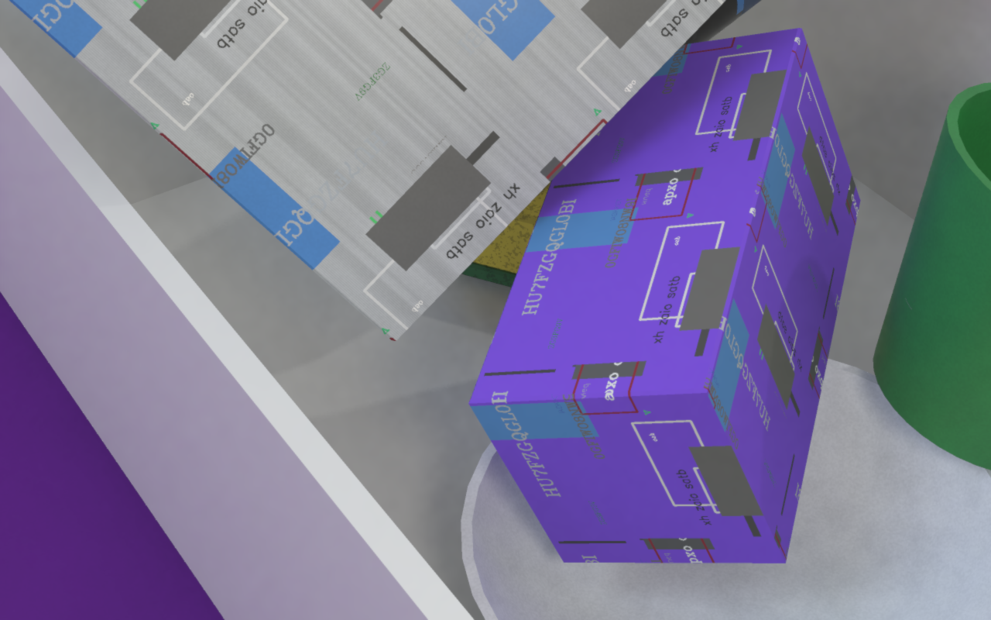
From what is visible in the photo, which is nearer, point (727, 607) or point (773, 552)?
point (773, 552)

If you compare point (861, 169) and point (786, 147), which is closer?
point (786, 147)

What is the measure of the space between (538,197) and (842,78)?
131 millimetres

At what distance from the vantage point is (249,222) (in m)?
0.636

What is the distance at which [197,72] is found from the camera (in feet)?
1.445

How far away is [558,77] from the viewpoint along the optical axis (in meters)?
0.454

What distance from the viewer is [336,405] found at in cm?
55.9

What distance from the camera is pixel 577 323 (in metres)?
0.435

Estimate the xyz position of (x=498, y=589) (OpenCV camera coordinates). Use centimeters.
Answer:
(0.1, 7.5, 46.5)

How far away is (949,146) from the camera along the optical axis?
444mm

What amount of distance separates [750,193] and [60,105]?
0.897ft

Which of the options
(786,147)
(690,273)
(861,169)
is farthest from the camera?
(861,169)

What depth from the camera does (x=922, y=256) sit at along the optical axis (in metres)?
0.459

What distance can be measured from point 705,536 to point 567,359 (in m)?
0.061

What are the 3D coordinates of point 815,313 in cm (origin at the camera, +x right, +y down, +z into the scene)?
(8.9, 0.1, 48.1)

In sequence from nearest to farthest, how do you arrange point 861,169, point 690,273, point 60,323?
point 690,273 < point 60,323 < point 861,169

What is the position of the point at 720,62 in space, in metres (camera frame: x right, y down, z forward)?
(0.064, -0.070, 0.489)

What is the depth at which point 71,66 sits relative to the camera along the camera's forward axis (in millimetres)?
599

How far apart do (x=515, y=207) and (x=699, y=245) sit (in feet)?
0.175

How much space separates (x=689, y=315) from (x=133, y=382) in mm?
163

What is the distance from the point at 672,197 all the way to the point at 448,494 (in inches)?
5.05

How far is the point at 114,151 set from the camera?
0.628m
